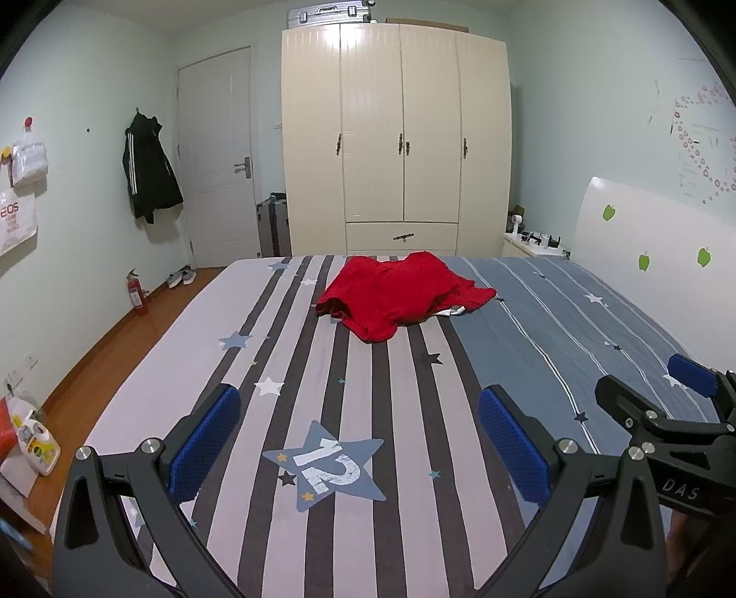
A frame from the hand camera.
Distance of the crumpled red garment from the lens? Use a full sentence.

In camera coordinates, the crumpled red garment has a depth of 2.8 feet.

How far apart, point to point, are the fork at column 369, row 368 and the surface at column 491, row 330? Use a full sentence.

This image doesn't seem to have a fork in it.

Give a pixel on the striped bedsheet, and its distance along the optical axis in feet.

column 350, row 405, 1.8 feet

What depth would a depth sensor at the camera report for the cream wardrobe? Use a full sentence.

From where the picture was taken, the cream wardrobe is about 5.3 feet away.

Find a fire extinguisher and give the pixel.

column 137, row 295

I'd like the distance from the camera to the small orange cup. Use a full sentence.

I don't see any small orange cup in this image.

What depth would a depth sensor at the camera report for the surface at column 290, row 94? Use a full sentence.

The photo places the surface at column 290, row 94 at a depth of 4.8 feet.

